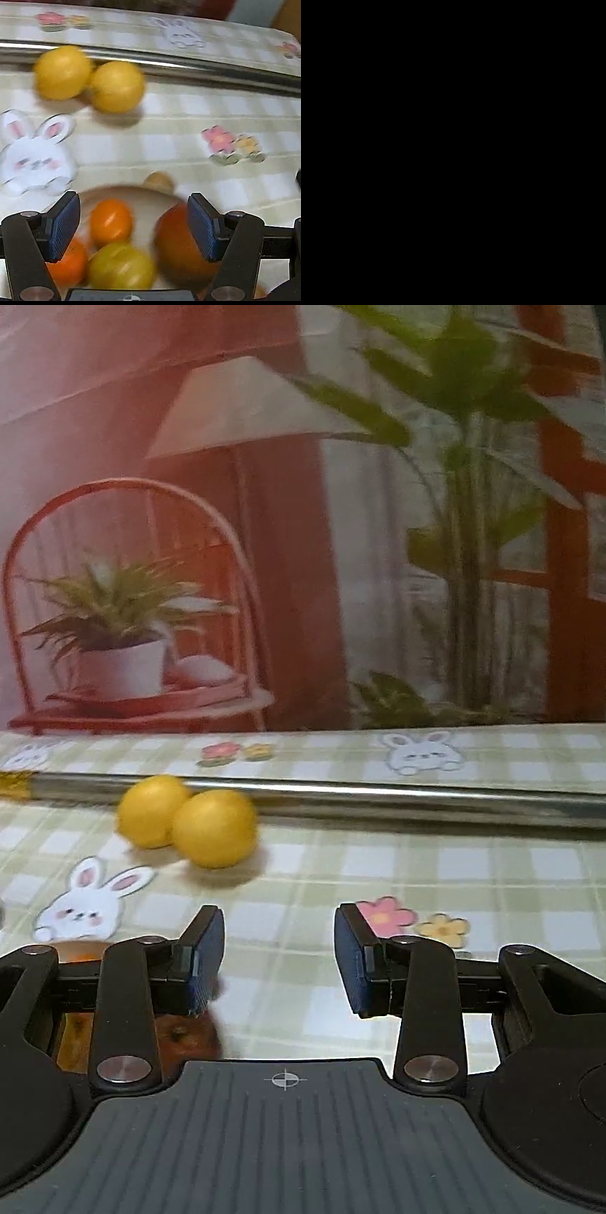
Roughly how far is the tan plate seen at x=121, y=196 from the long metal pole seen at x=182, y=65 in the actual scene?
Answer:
20.4 cm
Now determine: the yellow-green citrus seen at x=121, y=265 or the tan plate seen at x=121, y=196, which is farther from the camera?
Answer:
the tan plate
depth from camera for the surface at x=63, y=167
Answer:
29.1 cm
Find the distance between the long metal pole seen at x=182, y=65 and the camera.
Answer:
39.7 cm
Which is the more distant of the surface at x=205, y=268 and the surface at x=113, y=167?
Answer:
the surface at x=113, y=167
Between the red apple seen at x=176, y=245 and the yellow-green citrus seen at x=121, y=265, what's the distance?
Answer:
4.4 cm
